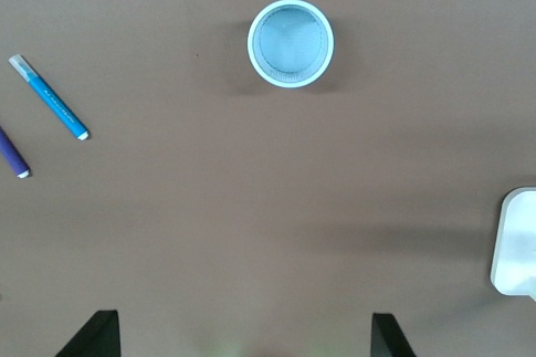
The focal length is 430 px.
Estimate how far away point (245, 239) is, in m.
0.628
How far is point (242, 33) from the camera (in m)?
0.536
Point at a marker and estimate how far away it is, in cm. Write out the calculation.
Location: (19, 63)
Edges: (14, 56), (85, 138)
Span in pixels = sqrt((85 - 14)^2 + (138 - 56)^2) = 108 px
Real span ≈ 13.5 cm
Depth = focal length * real span / span in pixels = 430 * 13.5 / 108 = 53.8 cm
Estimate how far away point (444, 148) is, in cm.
57.9
